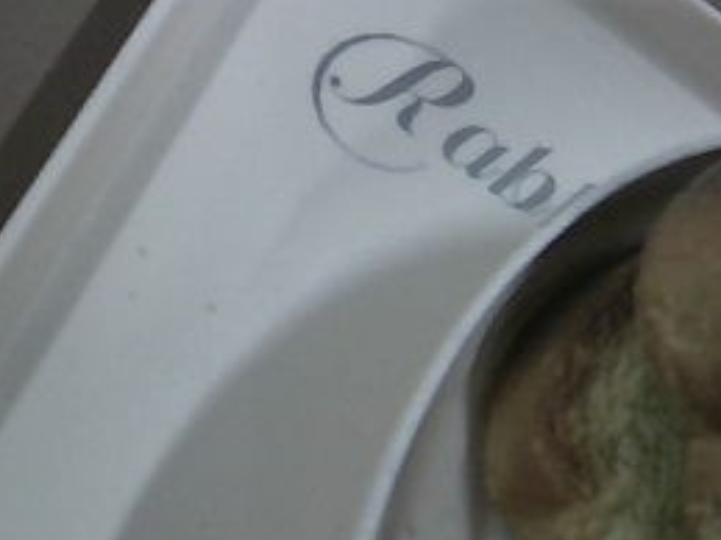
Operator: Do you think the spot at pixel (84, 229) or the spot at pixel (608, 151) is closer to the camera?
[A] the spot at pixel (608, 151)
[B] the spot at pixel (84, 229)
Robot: [B] the spot at pixel (84, 229)
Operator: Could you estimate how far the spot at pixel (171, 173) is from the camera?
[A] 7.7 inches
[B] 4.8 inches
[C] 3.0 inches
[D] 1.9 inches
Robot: [A] 7.7 inches
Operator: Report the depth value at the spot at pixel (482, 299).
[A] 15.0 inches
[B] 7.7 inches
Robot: [B] 7.7 inches
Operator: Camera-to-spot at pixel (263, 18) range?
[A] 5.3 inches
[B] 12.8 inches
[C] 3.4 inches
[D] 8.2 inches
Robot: [D] 8.2 inches
